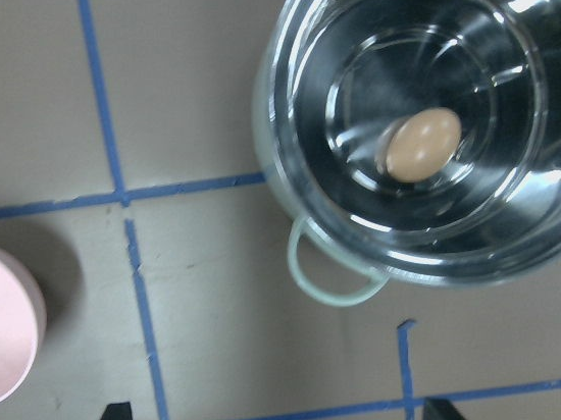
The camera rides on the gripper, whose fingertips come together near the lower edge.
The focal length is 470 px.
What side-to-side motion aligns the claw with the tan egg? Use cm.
12.4 cm to the right
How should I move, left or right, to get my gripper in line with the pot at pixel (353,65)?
right
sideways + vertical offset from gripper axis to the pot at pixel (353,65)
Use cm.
7.5 cm to the right and 17.1 cm up
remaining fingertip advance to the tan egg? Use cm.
20.4 cm
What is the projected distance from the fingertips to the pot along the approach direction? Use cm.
22.7 cm
